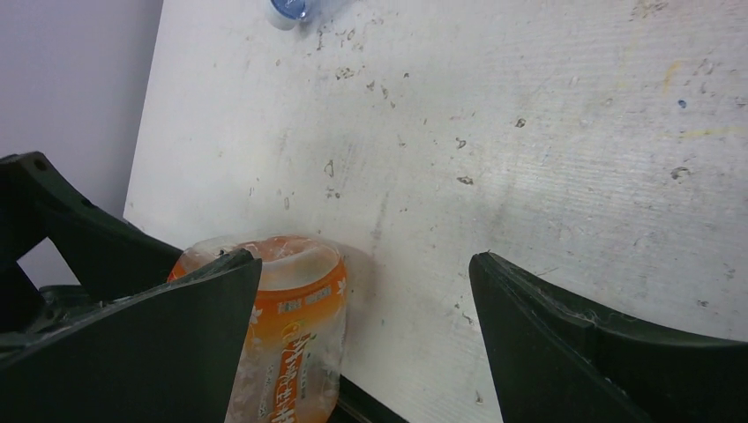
For the orange bottle near column 284, row 392 to line up with the gripper, a person would need to move it in this view to the right.
Pushing the white bottle cap near column 279, row 19 to the orange bottle near column 284, row 392 moves it, in depth from the camera, closer
The correct sideways move for the gripper to avoid the white bottle cap near column 279, row 19 is to the right.
The orange bottle near column 284, row 392 is the target; the vertical direction the white bottle cap near column 279, row 19 needs to travel in the image is down.
